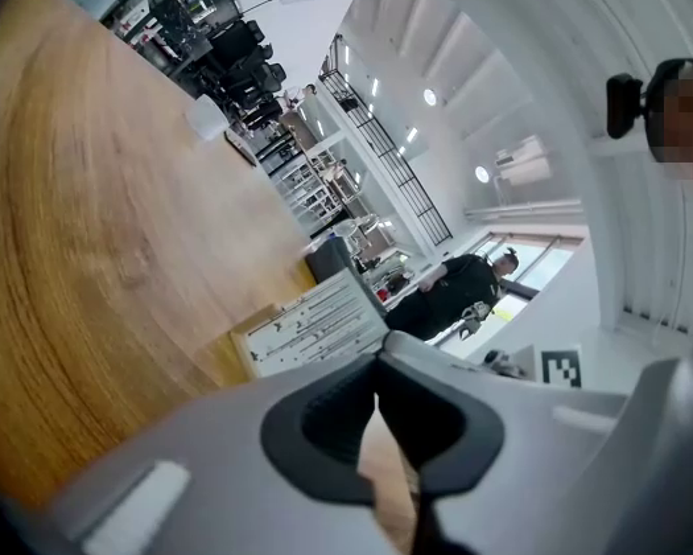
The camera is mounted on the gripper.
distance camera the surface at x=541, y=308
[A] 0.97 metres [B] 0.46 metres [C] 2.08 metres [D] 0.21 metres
C
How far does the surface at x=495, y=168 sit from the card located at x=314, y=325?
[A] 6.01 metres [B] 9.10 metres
A
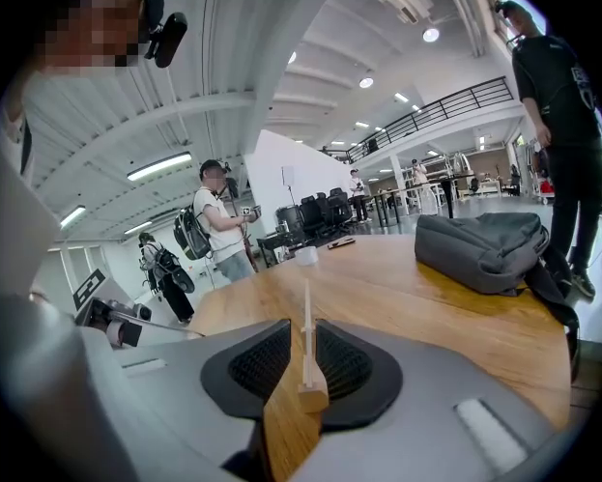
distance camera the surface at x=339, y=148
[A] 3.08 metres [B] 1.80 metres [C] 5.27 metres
C
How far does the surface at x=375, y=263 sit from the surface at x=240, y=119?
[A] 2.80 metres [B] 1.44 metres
A
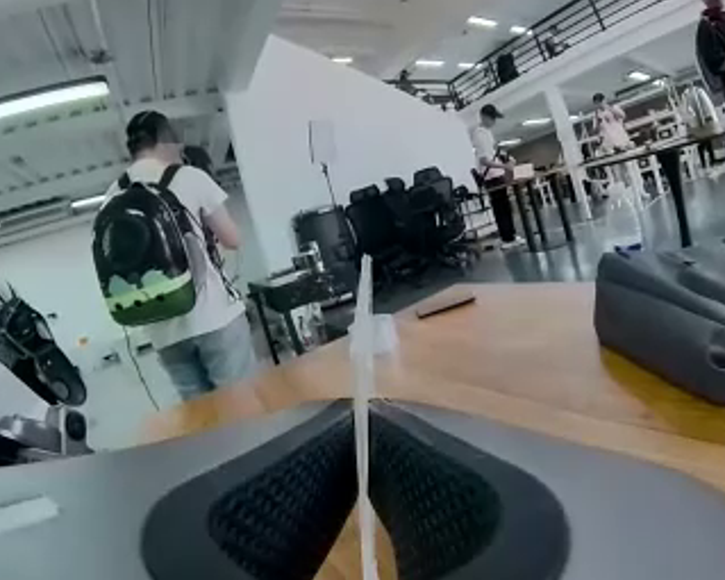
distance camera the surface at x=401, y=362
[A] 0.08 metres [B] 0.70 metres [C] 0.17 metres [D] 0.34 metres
B
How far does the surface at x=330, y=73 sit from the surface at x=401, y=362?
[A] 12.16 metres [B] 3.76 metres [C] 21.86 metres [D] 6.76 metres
B
